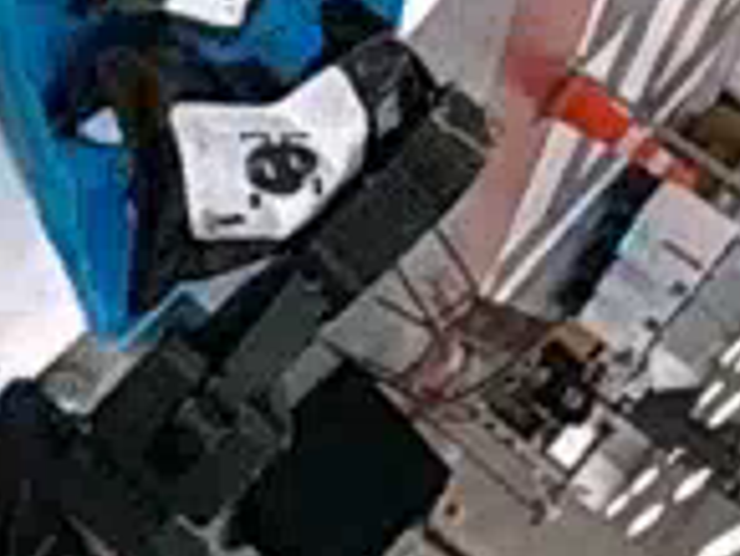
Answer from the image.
<question>In this image, is the spot at (579, 390) over 20 m away from the camera? Answer in JSON.</question>
<answer>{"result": false}</answer>
<question>Tell me the distance from the camera to the held packet at (273, 165). Answer in m. Answer in JSON.</question>
<answer>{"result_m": 0.36}</answer>
<question>What's the z-distance of the spot at (165, 221) from the camera? Answer in m. Answer in JSON.</question>
<answer>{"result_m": 0.36}</answer>
